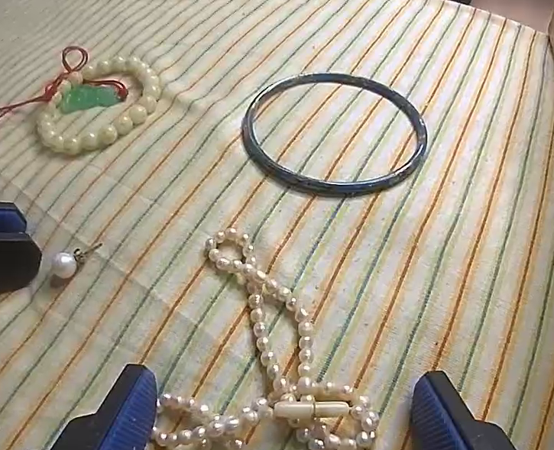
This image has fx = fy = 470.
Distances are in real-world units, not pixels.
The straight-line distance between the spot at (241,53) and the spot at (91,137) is 8.1 centimetres.
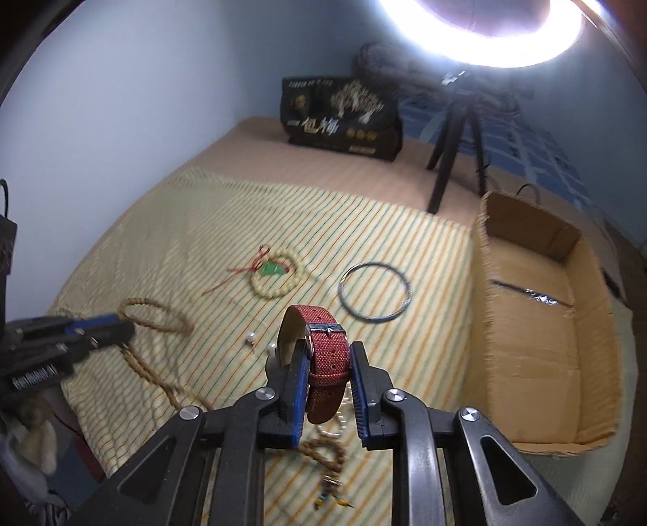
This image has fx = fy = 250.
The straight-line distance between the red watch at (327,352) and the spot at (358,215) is 23.4 centimetres.
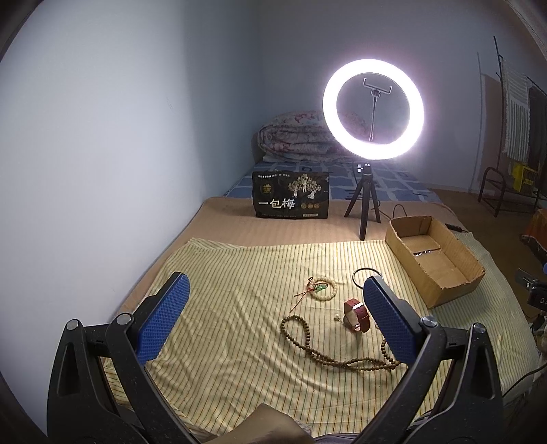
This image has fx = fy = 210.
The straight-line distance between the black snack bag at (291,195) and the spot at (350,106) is 130.9 centimetres.
